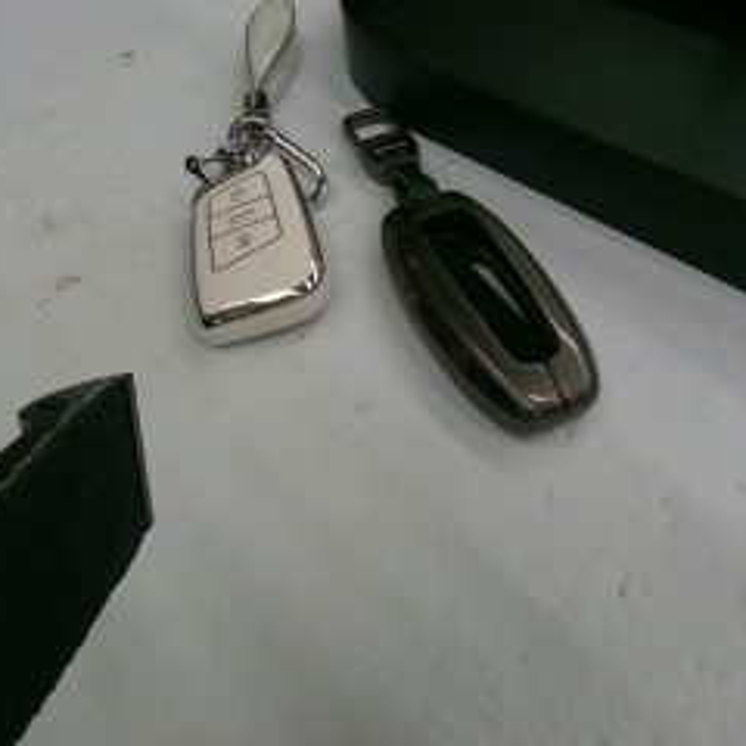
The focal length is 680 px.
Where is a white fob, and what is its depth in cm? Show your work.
Location: (262, 271)
Edges: (194, 265), (313, 231)
Size in pixels = sqrt((313 - 194)^2 + (265 - 231)^2) = 124 px
Actual size: about 3.7 cm
Depth = focal length * actual size / size in pixels = 680 * 3.7 / 124 = 20.3 cm
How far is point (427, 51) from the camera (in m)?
0.295
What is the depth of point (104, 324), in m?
0.203
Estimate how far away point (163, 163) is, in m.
0.252
